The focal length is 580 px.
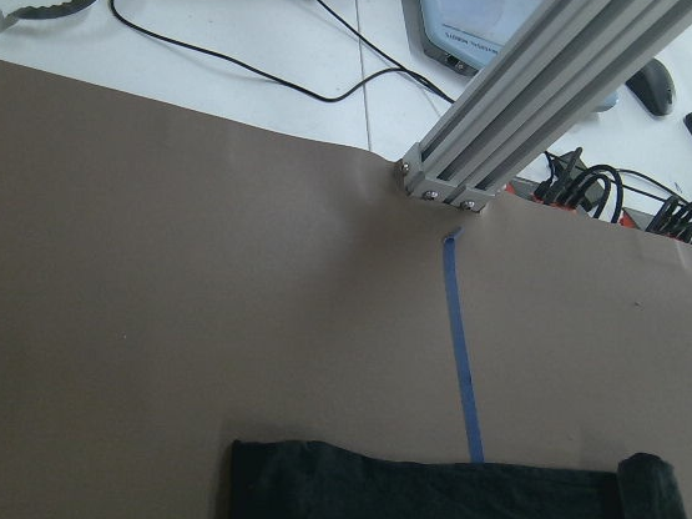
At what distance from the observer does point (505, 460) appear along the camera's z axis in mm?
352

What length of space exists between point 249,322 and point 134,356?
0.065 meters

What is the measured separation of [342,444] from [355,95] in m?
0.409

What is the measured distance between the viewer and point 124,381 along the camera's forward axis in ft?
0.901

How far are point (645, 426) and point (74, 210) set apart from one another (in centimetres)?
40.5

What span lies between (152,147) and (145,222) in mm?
52

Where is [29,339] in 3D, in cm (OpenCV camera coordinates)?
(-14.8, 3.7, 26.4)

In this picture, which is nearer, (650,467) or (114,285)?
(114,285)

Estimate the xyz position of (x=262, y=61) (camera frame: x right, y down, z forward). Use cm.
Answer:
(-8.3, -19.6, 57.9)

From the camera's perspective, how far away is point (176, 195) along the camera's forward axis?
0.336m

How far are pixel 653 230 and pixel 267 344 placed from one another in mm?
522

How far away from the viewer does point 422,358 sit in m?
0.360

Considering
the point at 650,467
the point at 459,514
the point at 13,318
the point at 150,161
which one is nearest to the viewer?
the point at 13,318

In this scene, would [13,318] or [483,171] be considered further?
[483,171]

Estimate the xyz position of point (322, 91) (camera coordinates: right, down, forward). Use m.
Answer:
(-0.024, -0.171, 0.596)

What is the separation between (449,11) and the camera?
731mm

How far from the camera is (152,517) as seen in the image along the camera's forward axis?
25.3 cm

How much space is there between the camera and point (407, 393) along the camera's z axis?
13.51 inches

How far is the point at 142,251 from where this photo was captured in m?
0.310

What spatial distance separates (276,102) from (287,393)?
13.27 inches

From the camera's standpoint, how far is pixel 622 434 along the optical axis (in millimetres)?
407

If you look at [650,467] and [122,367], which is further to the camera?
[650,467]

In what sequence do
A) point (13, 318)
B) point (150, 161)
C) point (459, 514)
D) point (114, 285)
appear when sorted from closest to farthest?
point (13, 318) < point (114, 285) < point (459, 514) < point (150, 161)
